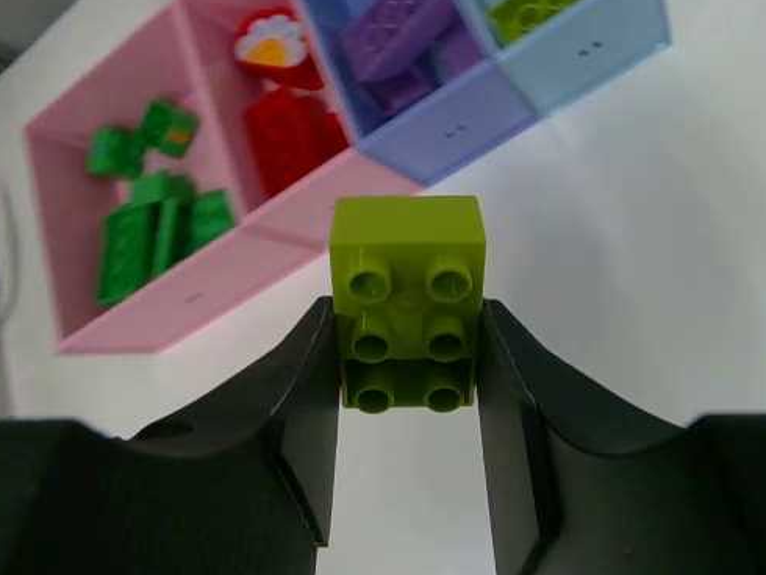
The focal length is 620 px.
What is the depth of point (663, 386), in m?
0.277
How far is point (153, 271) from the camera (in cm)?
38.9
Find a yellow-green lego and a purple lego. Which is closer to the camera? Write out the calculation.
Yellow-green lego: at (407, 255), depth ≈ 12.2 cm
Purple lego: at (411, 11), depth ≈ 29.3 cm
Comparison: 12.2 < 29.3
Closer: yellow-green lego
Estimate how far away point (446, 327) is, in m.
0.127
